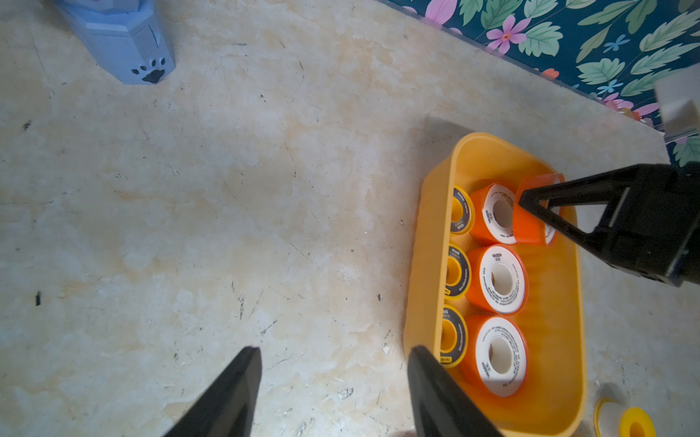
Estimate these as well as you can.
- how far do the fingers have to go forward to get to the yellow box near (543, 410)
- about 2.3 in
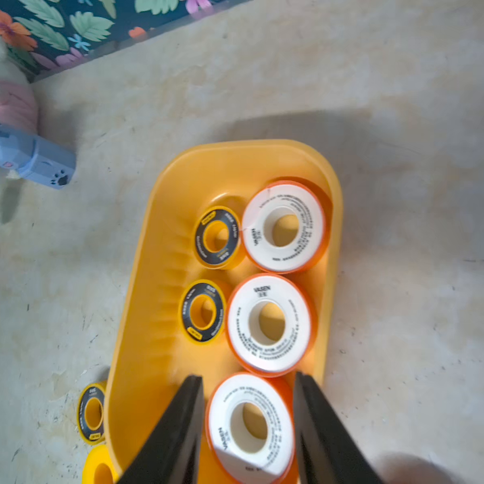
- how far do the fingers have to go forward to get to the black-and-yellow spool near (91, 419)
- about 4.4 in
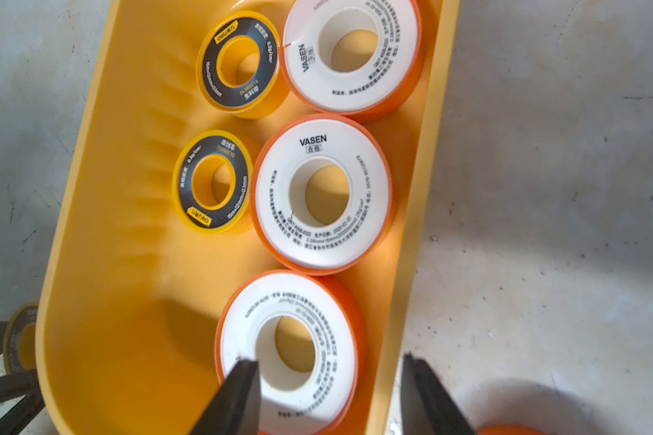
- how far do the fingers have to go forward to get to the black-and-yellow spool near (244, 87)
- about 5.6 in
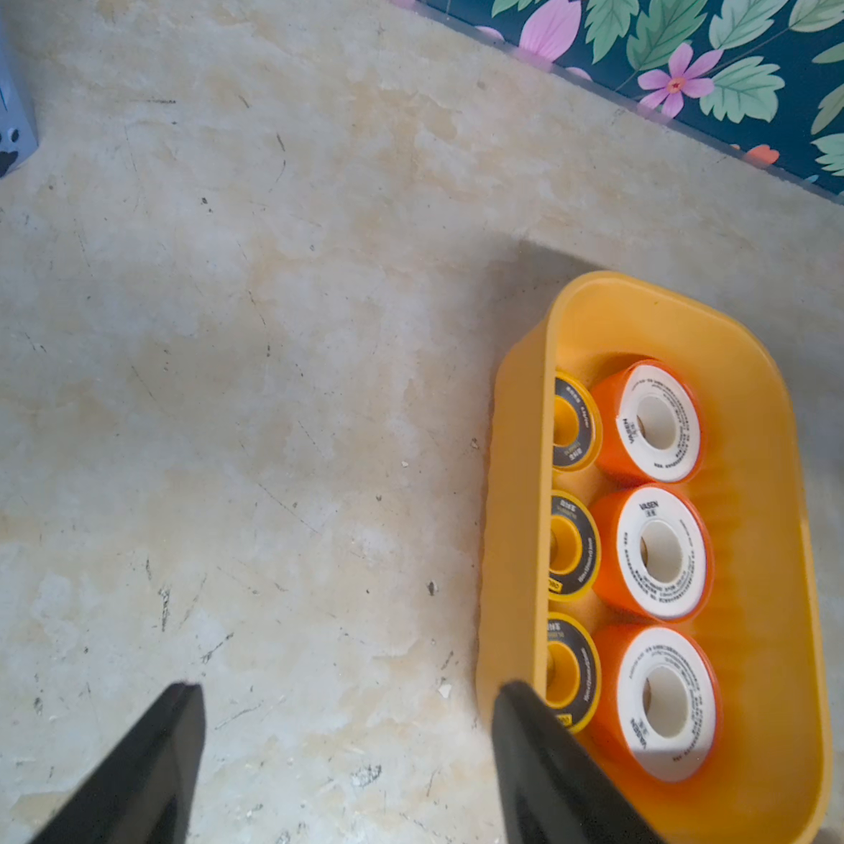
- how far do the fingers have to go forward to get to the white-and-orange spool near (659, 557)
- about 6.2 in
